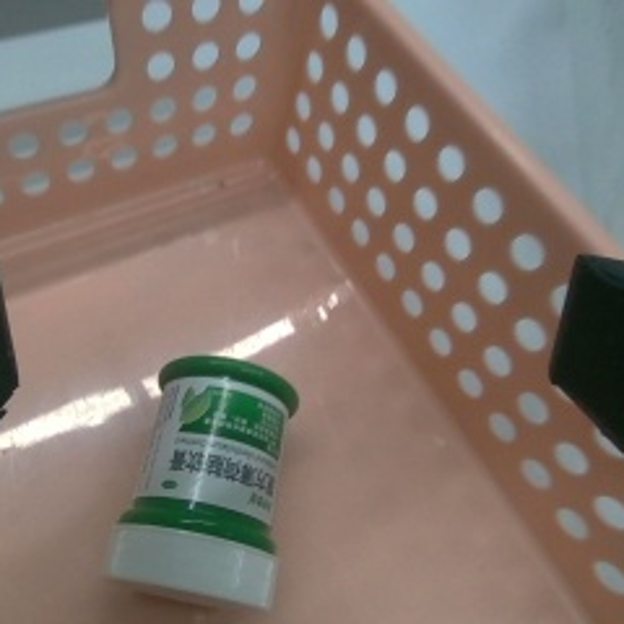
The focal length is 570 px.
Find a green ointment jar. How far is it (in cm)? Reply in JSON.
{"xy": [191, 552], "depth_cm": 11.9}
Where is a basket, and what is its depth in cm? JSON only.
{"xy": [318, 227], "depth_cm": 21.0}
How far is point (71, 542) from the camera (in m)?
0.153
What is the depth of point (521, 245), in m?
0.134
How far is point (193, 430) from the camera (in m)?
0.135
